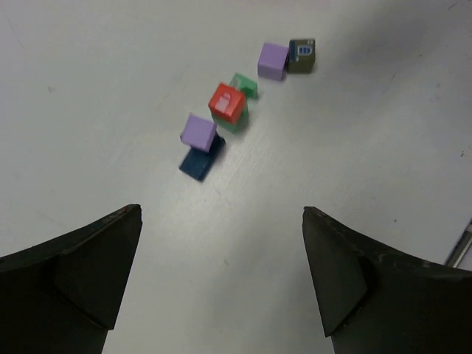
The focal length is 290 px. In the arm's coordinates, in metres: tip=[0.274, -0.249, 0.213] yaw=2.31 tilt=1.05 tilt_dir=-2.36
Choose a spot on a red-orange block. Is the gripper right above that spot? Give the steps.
Red-orange block: pixel (226, 105)
Going straight down, the gripper lands at: (240, 220)
Error right in the picture ≈ -0.010 m
Error up in the picture ≈ 0.118 m
Picture right, in the arm's axes = (cos(yaw), sin(yaw)) = (cos(2.31), sin(2.31)) = (-0.674, 0.739)
Picture up, in the arm's axes = (-sin(yaw), cos(yaw)) = (-0.739, -0.674)
Move = error right × picture right + error up × picture up = -0.010 × (-0.674, 0.739) + 0.118 × (-0.739, -0.674) = (-0.080, -0.087) m
Target = tip + move = (0.274, -0.249) + (-0.080, -0.087) = (0.194, -0.336) m
Distance to move = √((-0.080)² + (-0.087)²) = 0.118 m
Lined up (within 0.02 m)? 0.118 ≥ 0.02, so no
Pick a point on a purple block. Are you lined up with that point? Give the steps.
Purple block: pixel (273, 59)
Going straight down, the gripper lands at: (240, 220)
Error right in the picture ≈ 0.042 m
Error up in the picture ≈ 0.185 m
Picture right, in the arm's axes = (cos(yaw), sin(yaw)) = (cos(2.31), sin(2.31)) = (-0.674, 0.739)
Picture up, in the arm's axes = (-sin(yaw), cos(yaw)) = (-0.739, -0.674)
Move = error right × picture right + error up × picture up = 0.042 × (-0.674, 0.739) + 0.185 × (-0.739, -0.674) = (-0.165, -0.094) m
Target = tip + move = (0.274, -0.249) + (-0.165, -0.094) = (0.109, -0.343) m
Distance to move = √((-0.165)² + (-0.094)²) = 0.190 m
Lined up (within 0.02 m)? 0.190 ≥ 0.02, so no
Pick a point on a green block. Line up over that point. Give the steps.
Green block: pixel (243, 84)
Going straight down, the gripper lands at: (240, 220)
Error right in the picture ≈ 0.008 m
Error up in the picture ≈ 0.155 m
Picture right, in the arm's axes = (cos(yaw), sin(yaw)) = (cos(2.31), sin(2.31)) = (-0.674, 0.739)
Picture up, in the arm's axes = (-sin(yaw), cos(yaw)) = (-0.739, -0.674)
Move = error right × picture right + error up × picture up = 0.008 × (-0.674, 0.739) + 0.155 × (-0.739, -0.674) = (-0.120, -0.099) m
Target = tip + move = (0.274, -0.249) + (-0.120, -0.099) = (0.154, -0.348) m
Distance to move = √((-0.120)² + (-0.099)²) = 0.156 m
Already lined up (within 0.02 m)? 0.156 ≥ 0.02, so no
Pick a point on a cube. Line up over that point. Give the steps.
Cube: pixel (302, 55)
Going straight down, the gripper lands at: (240, 220)
Error right in the picture ≈ 0.076 m
Error up in the picture ≈ 0.188 m
Picture right, in the arm's axes = (cos(yaw), sin(yaw)) = (cos(2.31), sin(2.31)) = (-0.674, 0.739)
Picture up, in the arm's axes = (-sin(yaw), cos(yaw)) = (-0.739, -0.674)
Move = error right × picture right + error up × picture up = 0.076 × (-0.674, 0.739) + 0.188 × (-0.739, -0.674) = (-0.190, -0.071) m
Target = tip + move = (0.274, -0.249) + (-0.190, -0.071) = (0.084, -0.320) m
Distance to move = √((-0.190)² + (-0.071)²) = 0.203 m
Already lined up (within 0.02 m)? 0.203 ≥ 0.02, so no
